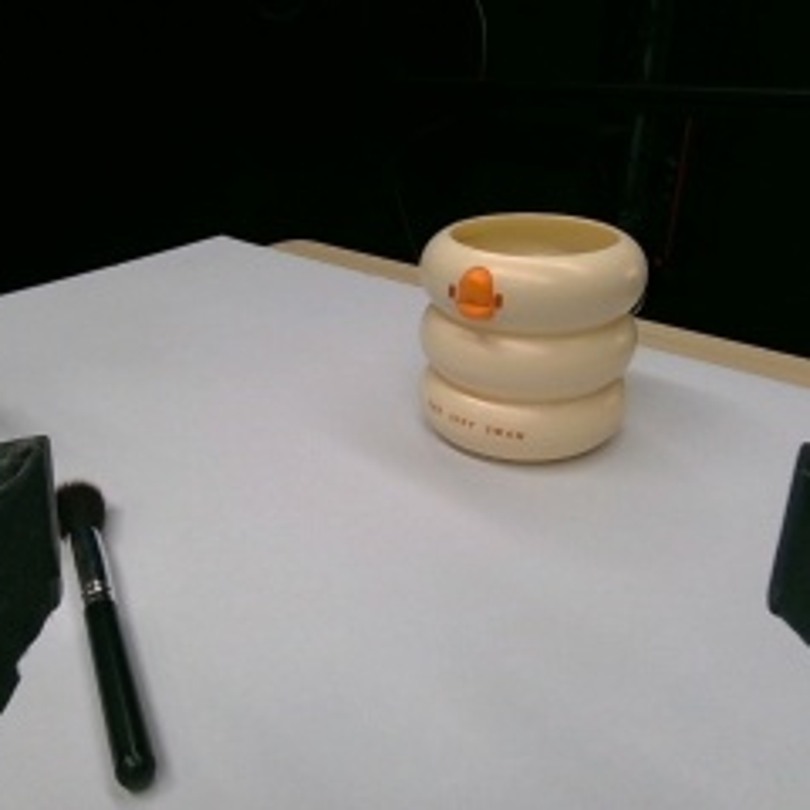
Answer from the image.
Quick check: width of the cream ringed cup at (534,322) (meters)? Somewhere near 0.096m.
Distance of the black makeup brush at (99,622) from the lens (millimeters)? It's about 252mm away.
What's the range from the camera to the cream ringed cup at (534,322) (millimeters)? That's 311mm.
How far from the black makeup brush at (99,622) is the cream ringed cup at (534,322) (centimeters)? Estimated: 20.7cm.
